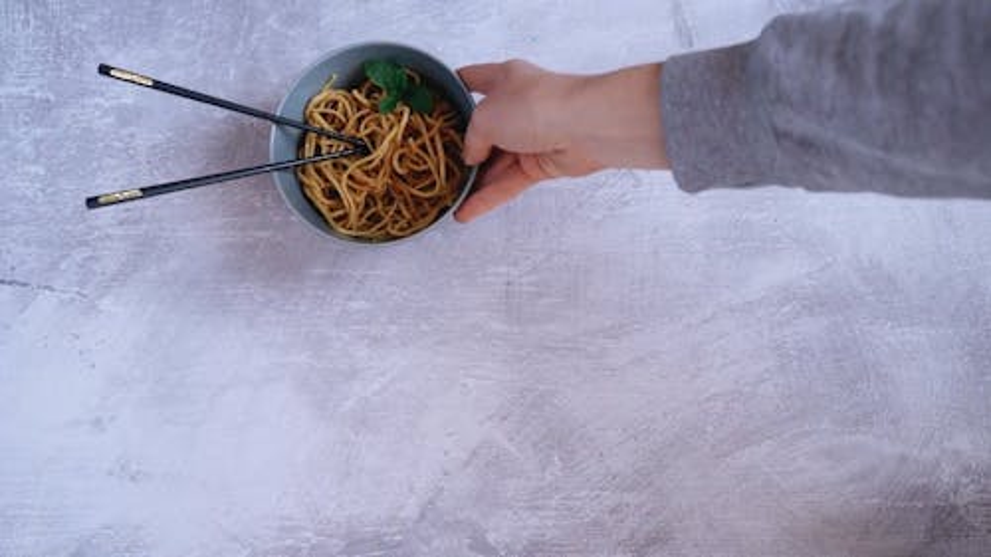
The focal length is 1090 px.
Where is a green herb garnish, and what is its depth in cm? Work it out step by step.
Location: (397, 88)
Opposite edges: (365, 62), (429, 111)
Span in the image = sqrt((429 - 365)^2 + (111 - 62)^2) = 81 px
True span ≈ 6.2 cm
Depth = focal length * true span / span in the image = 1090 * 6.2 / 81 = 83.4 cm
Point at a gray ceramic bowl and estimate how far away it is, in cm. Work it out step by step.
Location: (351, 78)
Opposite edges: (274, 177), (435, 58)
Span in the image = sqrt((435 - 274)^2 + (177 - 58)^2) = 200 px
True span ≈ 15.3 cm
Depth = focal length * true span / span in the image = 1090 * 15.3 / 200 = 83.4 cm
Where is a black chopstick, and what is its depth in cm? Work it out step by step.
Location: (209, 179)
Opposite edges: (86, 203), (363, 151)
Span in the image = sqrt((363 - 86)^2 + (203 - 151)^2) = 282 px
True span ≈ 19.0 cm
Depth = focal length * true span / span in the image = 1090 * 19.0 / 282 = 73.4 cm
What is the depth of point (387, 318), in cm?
89.2
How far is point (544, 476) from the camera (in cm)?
88.5
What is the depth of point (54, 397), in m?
0.886
